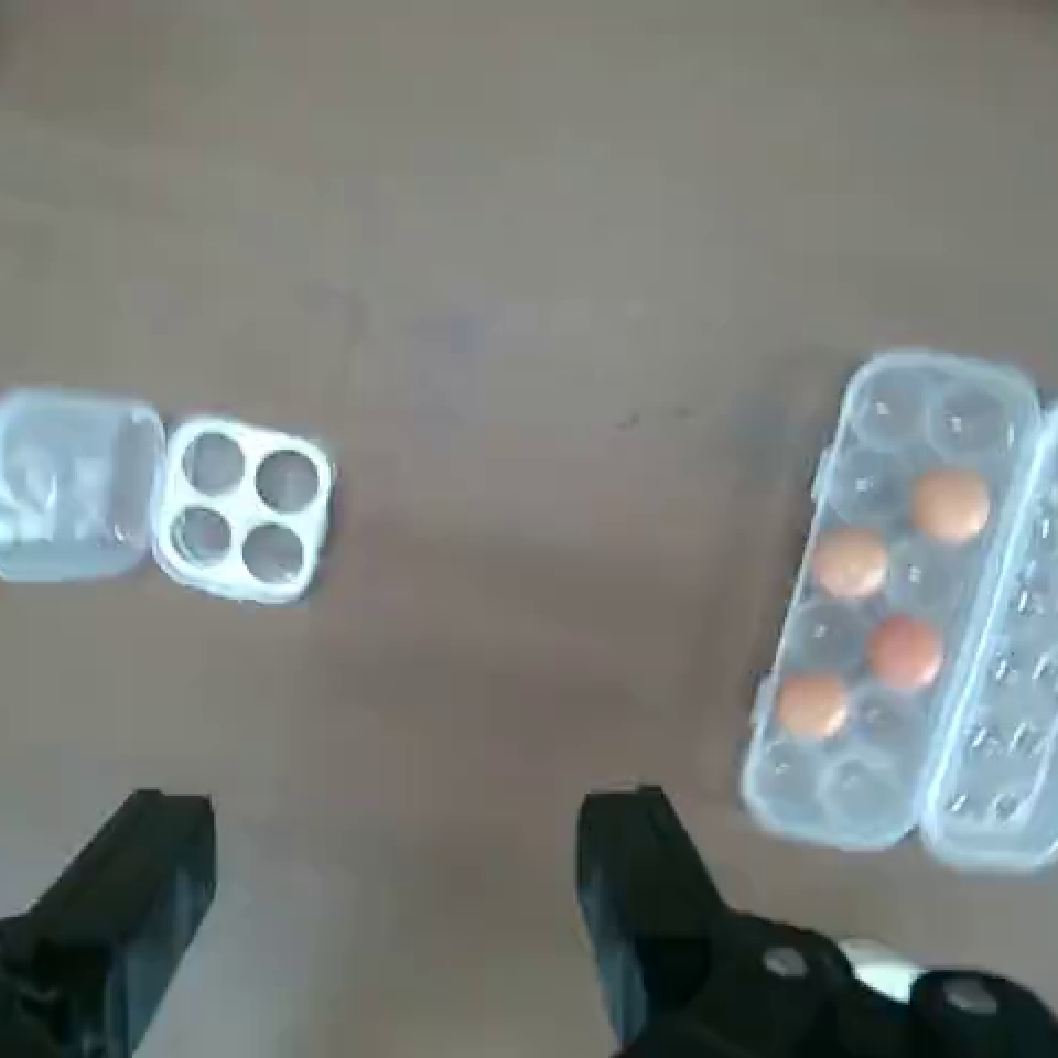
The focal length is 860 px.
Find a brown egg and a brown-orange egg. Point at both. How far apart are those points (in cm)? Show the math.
Brown egg: at (951, 501), depth ≈ 49.0 cm
Brown-orange egg: at (849, 560), depth ≈ 49.5 cm
Gap in the image plane ≈ 6.6 cm
Depth gap = 49.5 - 49.0 = 0.5 cm
Straight-line distance = sqrt(gap in the image plane^2 + depth gap^2) = sqrt(6.6^2 + 0.5^2) = 6.6 cm
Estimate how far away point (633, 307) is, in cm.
52.6
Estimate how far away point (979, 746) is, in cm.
54.3
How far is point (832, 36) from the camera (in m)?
0.50
